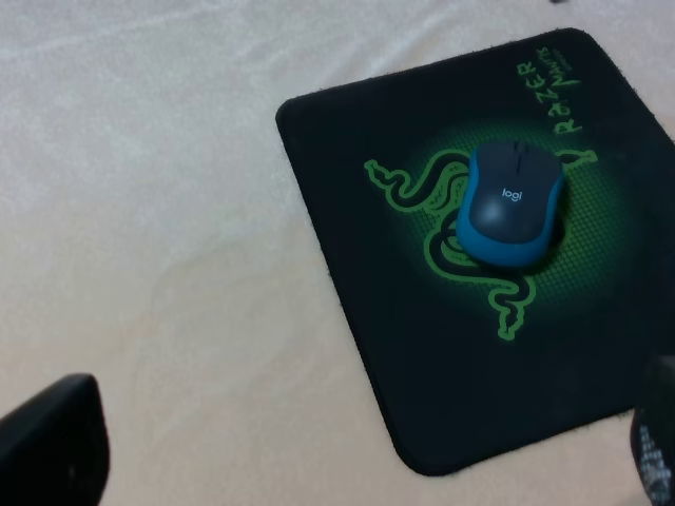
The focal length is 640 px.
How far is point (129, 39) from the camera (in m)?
0.501
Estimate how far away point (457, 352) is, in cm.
36.0
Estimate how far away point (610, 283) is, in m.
0.381
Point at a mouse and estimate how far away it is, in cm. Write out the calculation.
Position in the image: (507, 210)
Endpoints: (465, 194), (554, 214)
Apparent span = √((554 − 465)² + (214 − 194)²) = 91 px
Real span ≈ 5.2 cm
Distance = focal length × real span / apparent span = 640 × 5.2 / 91 = 36.6 cm
